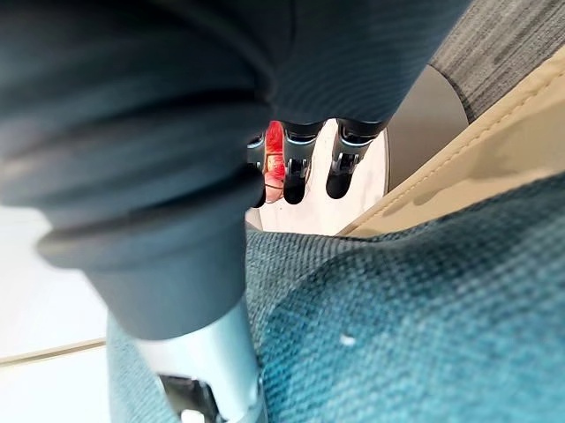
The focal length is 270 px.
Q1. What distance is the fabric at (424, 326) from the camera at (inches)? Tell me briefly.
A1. About 2.8in from the camera.

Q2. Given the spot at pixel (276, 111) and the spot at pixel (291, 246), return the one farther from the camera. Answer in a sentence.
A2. The spot at pixel (291, 246) is farther.

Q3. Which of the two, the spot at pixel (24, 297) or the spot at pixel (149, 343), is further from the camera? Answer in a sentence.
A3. I think the spot at pixel (24, 297).

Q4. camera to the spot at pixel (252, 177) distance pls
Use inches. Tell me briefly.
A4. Estimated at 2.6in.

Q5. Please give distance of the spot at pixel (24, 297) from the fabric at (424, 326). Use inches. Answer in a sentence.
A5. I'd say 38.7in.

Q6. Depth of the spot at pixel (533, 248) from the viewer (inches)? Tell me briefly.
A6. Looks like 2.6in.

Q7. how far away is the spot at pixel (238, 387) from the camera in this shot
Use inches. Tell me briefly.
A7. Maybe 3.3in.

